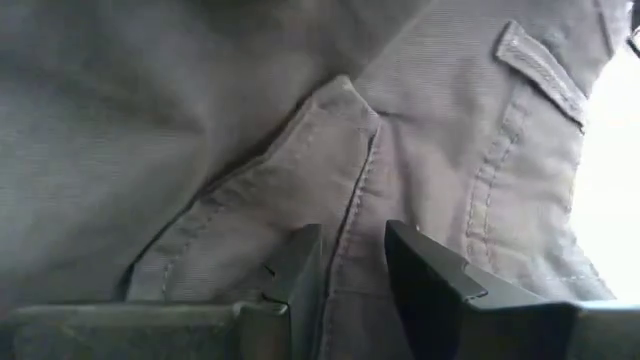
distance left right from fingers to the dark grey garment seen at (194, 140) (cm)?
Estimate: 4.7 cm left.
